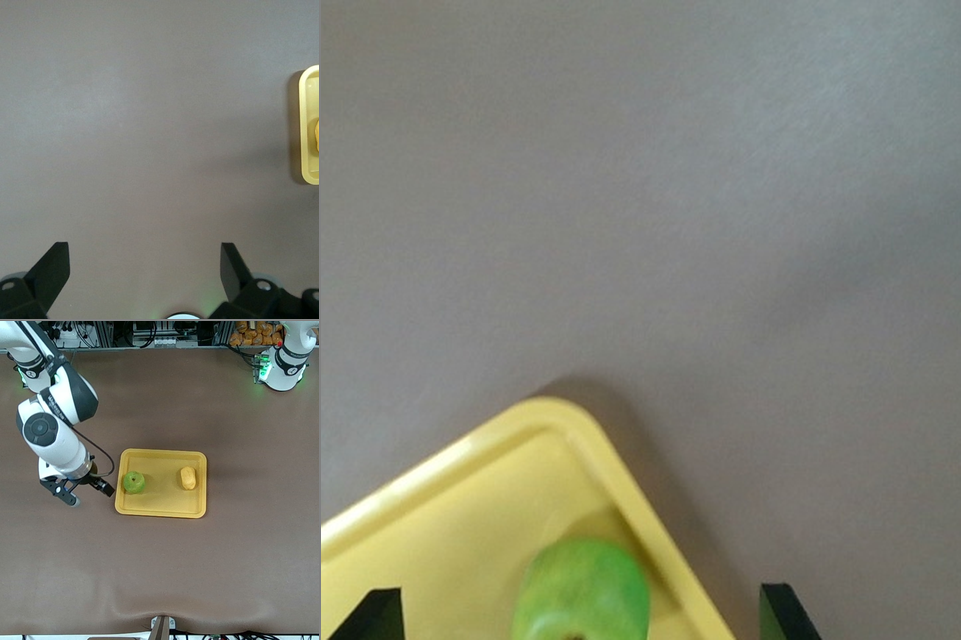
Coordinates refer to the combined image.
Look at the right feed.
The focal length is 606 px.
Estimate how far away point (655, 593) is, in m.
0.364
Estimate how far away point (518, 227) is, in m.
0.343
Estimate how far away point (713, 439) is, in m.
0.357
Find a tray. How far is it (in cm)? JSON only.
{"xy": [416, 579], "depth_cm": 37.9}
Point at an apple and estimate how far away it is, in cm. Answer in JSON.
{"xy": [579, 616], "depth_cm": 31.2}
